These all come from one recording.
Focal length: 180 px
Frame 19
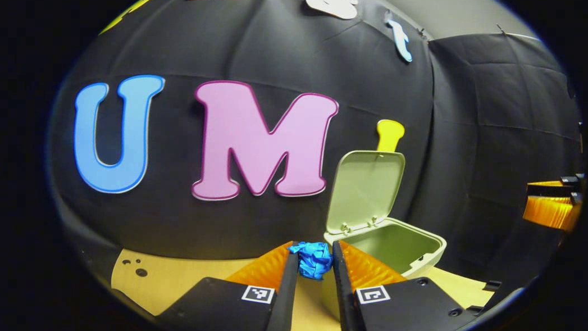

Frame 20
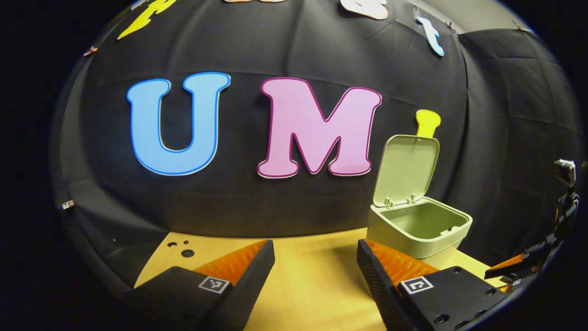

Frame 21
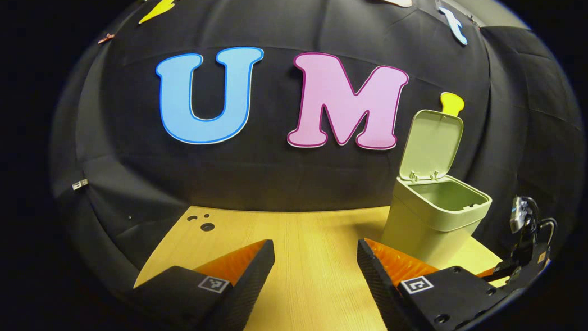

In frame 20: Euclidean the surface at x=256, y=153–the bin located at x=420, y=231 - 0.54 metres
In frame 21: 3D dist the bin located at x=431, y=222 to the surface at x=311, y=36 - 0.57 metres
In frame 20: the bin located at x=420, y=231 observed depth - 0.41 metres
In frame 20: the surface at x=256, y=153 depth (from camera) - 0.48 metres
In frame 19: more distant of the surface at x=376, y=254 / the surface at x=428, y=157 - the surface at x=428, y=157
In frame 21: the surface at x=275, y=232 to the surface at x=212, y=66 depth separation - 0.18 metres
